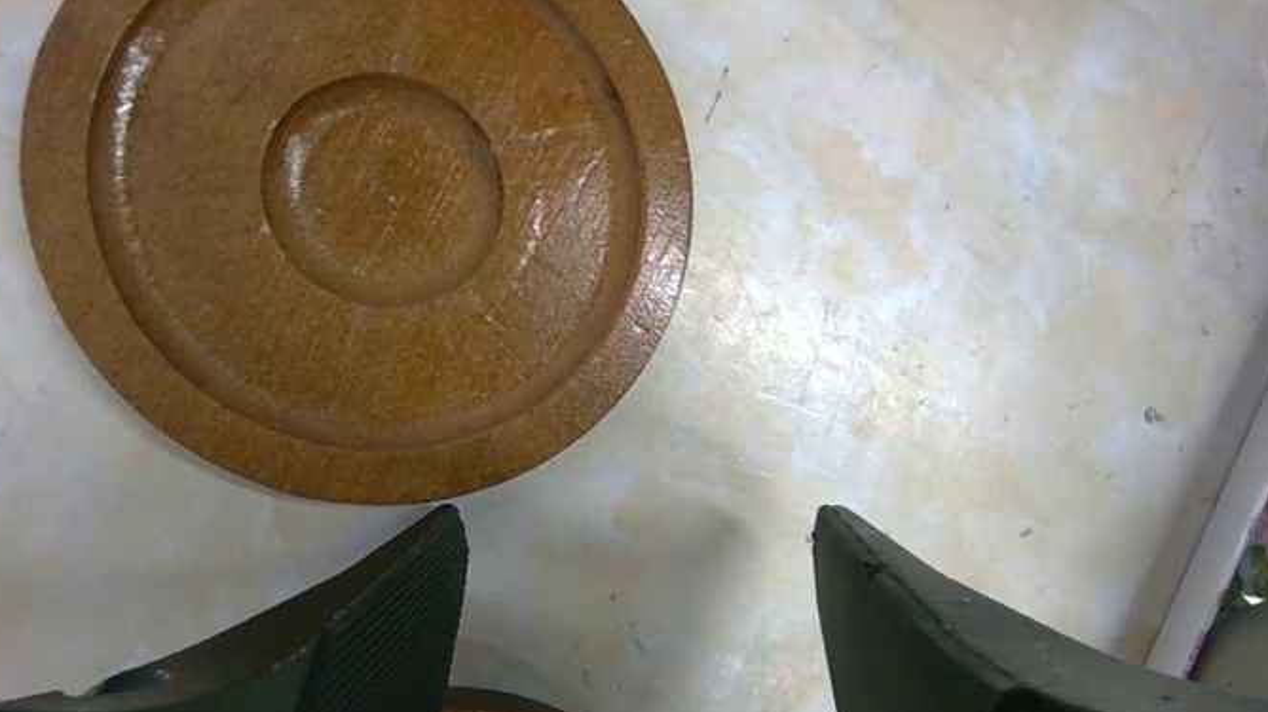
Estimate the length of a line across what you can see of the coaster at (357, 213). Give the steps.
Actual size ≈ 11.0 cm
Edge pixels: (31, 234), (688, 234)
Size in the image = 688 − 31 = 657 px
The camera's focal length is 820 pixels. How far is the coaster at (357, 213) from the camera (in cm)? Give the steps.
Distance = focal length × actual size ÷ size in the image = 820 × 11.0 ÷ 657 = 13.7 cm
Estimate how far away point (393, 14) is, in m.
0.144
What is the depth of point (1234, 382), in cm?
20.0
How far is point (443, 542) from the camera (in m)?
0.128
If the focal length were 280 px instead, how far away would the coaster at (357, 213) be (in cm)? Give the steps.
Distance = focal length × actual size ÷ size in the image = 280 × 11.0 ÷ 657 = 4.7 cm
